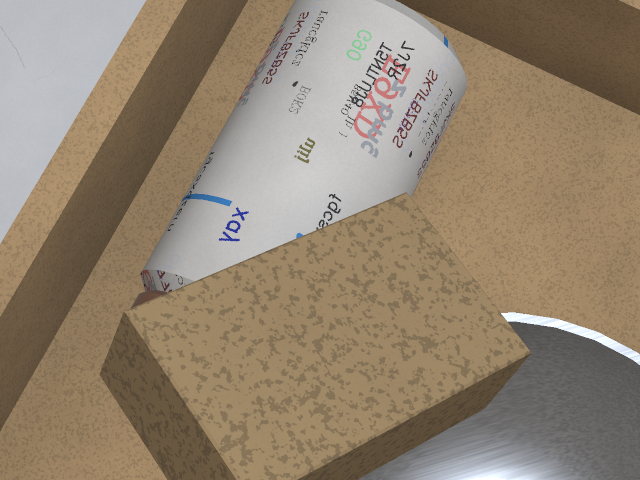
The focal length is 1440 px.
What depth does the camera see the box seen at (313, 355) at?
Around 40.1 cm.
the camera and point (614, 128) less than 81 cm apart? (Y/N)
Y.
Determine whether point (481, 251) or point (431, 380) is closer to the camera.
Point (431, 380).
How far is point (43, 349) from where the picture was taken?
Around 50.8 cm.
how far apart point (262, 140) and the box seen at (313, 355)
Around 9.5 cm.
Need depth of point (262, 140) from the camera.
Around 46.8 cm.
Quick check: how far is point (43, 349) from point (481, 251)?
Around 16.2 cm.
